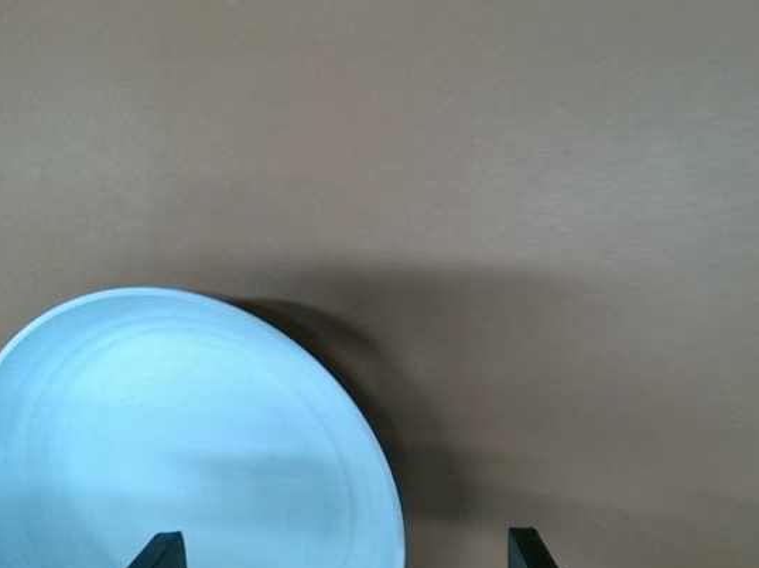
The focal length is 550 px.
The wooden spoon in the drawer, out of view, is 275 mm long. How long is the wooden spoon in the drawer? The wooden spoon in the drawer is 275 mm long.
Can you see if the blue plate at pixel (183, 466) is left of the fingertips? yes
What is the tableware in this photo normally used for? It is normally used for holding or serving food.
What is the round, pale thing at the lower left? A light blue plate
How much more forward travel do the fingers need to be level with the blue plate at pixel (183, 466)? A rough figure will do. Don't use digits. three inches
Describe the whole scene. A light blue plate sits at the lower left on a plain brownish surface, partly cut off by the edges of the photo. Soft shadows fall to the right of the plate. Two dark gripper tips poke in from the bottom edge, and the rest of the surface is empty.
